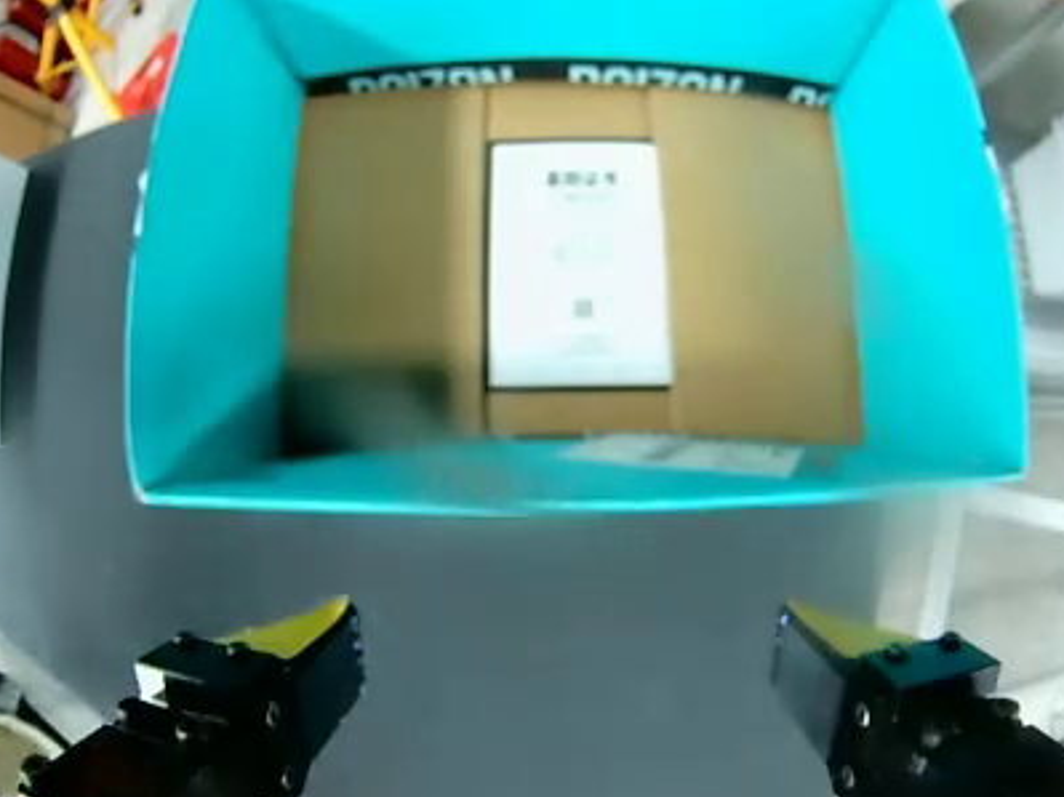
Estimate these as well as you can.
To pick up the paper sheet, how wide is it across?
[1] 111 mm
[2] 72 mm
Answer: 1
Which has the larger distance to the camera, the paper sheet or the teal shoebox?
[1] the teal shoebox
[2] the paper sheet
Answer: 2
